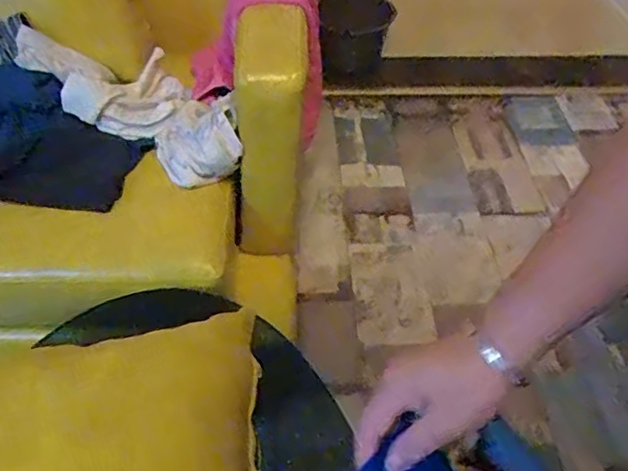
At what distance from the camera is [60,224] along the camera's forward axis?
0.800m

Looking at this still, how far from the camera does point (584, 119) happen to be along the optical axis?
1.617m

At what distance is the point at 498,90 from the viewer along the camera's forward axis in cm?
176.3

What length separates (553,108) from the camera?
5.447ft

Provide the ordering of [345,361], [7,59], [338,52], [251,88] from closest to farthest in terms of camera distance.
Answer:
1. [251,88]
2. [7,59]
3. [345,361]
4. [338,52]

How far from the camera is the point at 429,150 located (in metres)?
1.622

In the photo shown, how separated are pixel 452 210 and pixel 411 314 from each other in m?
0.324

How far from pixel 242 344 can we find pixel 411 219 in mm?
912

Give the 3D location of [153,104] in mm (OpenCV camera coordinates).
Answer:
(-254, -208, 912)

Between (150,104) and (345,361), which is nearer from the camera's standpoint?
(150,104)

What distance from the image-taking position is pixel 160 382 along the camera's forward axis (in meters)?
0.548

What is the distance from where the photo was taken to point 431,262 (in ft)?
4.437

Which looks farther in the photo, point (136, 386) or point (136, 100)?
point (136, 100)

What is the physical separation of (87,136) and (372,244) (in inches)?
27.73

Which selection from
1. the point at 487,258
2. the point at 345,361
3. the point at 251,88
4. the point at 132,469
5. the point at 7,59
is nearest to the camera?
the point at 132,469

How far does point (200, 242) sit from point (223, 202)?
0.249 feet

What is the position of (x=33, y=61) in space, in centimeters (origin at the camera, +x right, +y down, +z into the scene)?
(-42.4, -26.4, 86.0)

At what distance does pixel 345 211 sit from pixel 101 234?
717 millimetres

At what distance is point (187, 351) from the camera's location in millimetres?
566

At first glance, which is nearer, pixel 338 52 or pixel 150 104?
pixel 150 104

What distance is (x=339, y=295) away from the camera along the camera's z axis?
4.041ft

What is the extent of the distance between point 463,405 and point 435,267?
0.948 metres

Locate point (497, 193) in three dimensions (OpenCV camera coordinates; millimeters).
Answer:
(446, -104, 1479)
